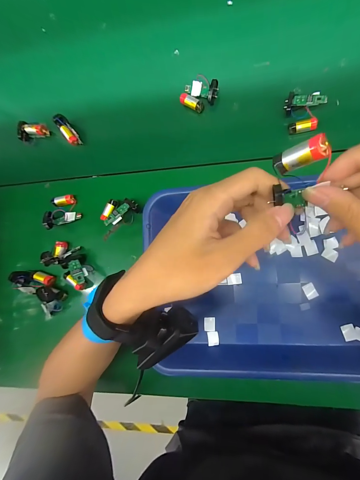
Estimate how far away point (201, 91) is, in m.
0.34
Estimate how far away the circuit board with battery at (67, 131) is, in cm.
37.9
